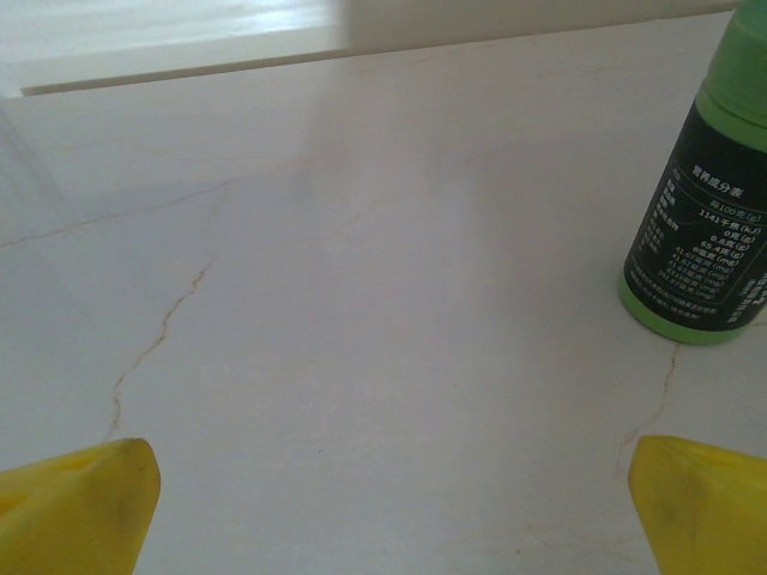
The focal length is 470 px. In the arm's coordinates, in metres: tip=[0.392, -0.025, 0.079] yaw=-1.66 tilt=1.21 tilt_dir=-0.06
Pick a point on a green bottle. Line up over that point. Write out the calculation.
Green bottle: at (701, 204)
Spot straight below the gripper: (405, 550)
Error right in the picture: about 0.095 m
Error up in the picture: about 0.077 m
Picture right, in the arm's axes = (cos(yaw), sin(yaw)) = (cos(-1.66), sin(-1.66)) = (-0.089, -0.996)
Picture up, in the arm's axes = (-sin(yaw), cos(yaw)) = (0.996, -0.089)
Move = error right * picture right + error up * picture up = 0.095 * (-0.089, -0.996) + 0.077 * (0.996, -0.089) = (0.068, -0.101) m
New position = tip + move = (0.392, -0.025) + (0.068, -0.101) = (0.460, -0.126) m
Distance to move = sqrt(0.068^2 + (-0.101)^2) = 0.122 m
Lined up before moving (within 0.02 m)? 0.122 >= 0.02, so no
